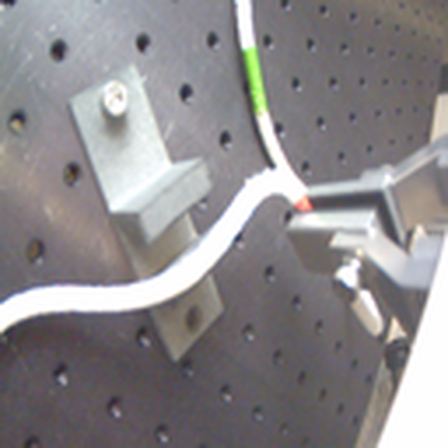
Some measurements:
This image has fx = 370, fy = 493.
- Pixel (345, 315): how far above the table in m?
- 0.00 meters.
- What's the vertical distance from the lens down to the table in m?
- 0.13 meters.
